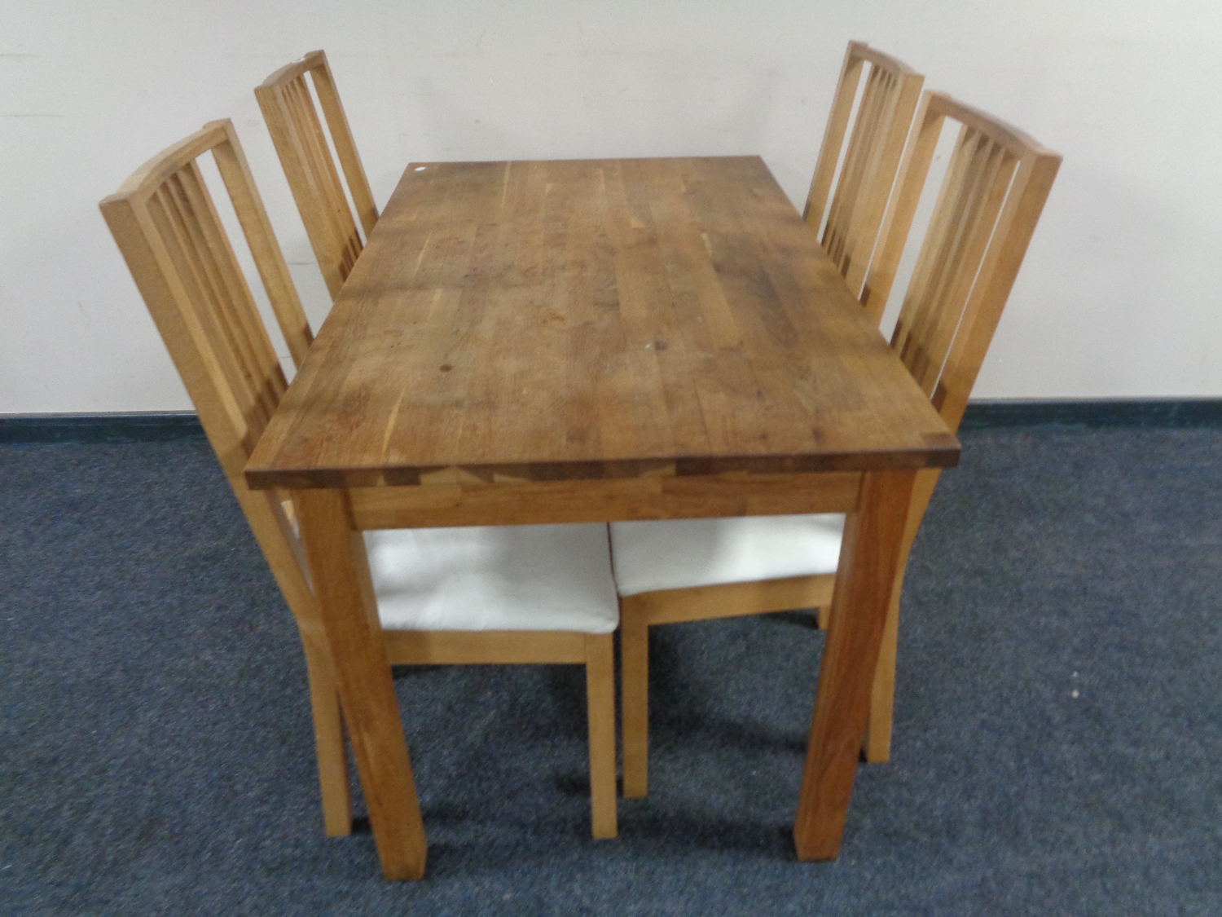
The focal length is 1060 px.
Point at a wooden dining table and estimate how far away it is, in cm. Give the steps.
Location: (598, 411)
Edges: (275, 416), (930, 411)
Span in the image = √((930 − 275)² + (416 − 411)²) = 655 px
Actual span ≈ 78.4 cm
Depth = focal length × actual span / span in the image = 1060 × 78.4 / 655 = 126.9 cm
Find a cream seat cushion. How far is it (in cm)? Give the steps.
Location: (494, 579)
Edges: (369, 571), (613, 581)
Span in the image = √((613 − 369)² + (581 − 571)²) = 244 px
Actual span ≈ 31.5 cm
Depth = focal length × actual span / span in the image = 1060 × 31.5 / 244 = 136.8 cm
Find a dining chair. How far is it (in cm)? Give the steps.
Location: (403, 565)
Edges: (125, 183), (613, 834)
Span in the image = √((613 − 125)² + (834 − 183)²) = 814 px
Actual span ≈ 103.0 cm
Depth = focal length × actual span / span in the image = 1060 × 103.0 / 814 = 134.1 cm
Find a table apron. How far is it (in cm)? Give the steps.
Location: (601, 501)
Edges: (352, 509), (858, 491)
Span in the image = √((858 − 352)² + (509 − 491)²) = 506 px
Actual span ≈ 55.7 cm
Depth = focal length × actual span / span in the image = 1060 × 55.7 / 506 = 116.7 cm
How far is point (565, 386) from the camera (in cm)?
121.5
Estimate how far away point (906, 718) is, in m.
1.711
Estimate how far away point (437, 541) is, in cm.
142.9
